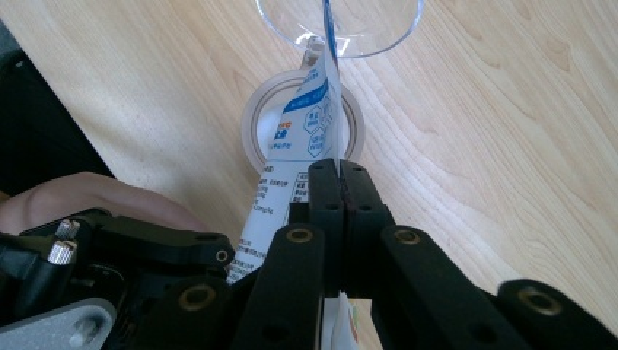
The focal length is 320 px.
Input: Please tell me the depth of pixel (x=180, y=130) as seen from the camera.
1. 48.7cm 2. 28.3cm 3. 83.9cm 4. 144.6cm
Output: 2. 28.3cm
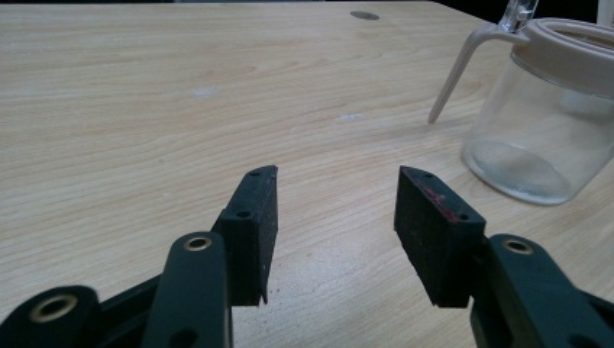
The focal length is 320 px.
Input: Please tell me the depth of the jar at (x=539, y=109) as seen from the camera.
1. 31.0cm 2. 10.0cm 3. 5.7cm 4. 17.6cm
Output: 4. 17.6cm
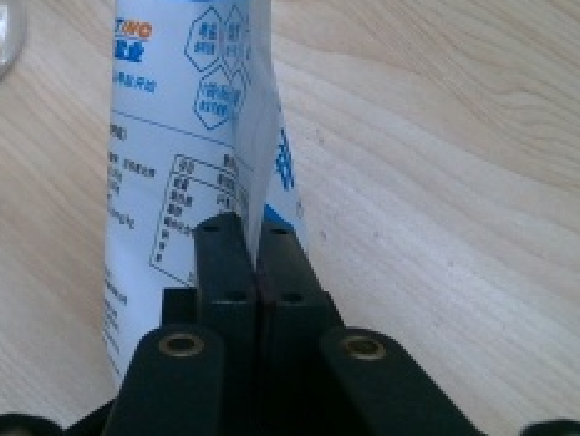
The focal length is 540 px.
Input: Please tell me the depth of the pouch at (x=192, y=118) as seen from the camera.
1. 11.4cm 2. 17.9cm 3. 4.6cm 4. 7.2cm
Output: 1. 11.4cm
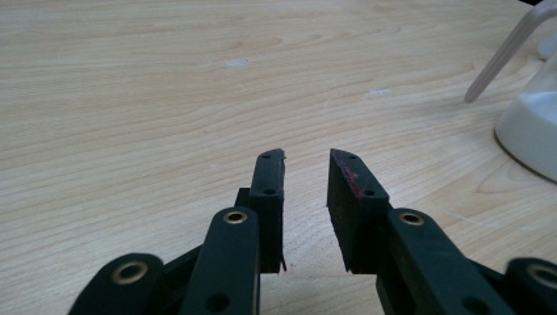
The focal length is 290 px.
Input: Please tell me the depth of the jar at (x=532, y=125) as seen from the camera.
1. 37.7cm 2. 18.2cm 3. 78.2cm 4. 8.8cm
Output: 2. 18.2cm
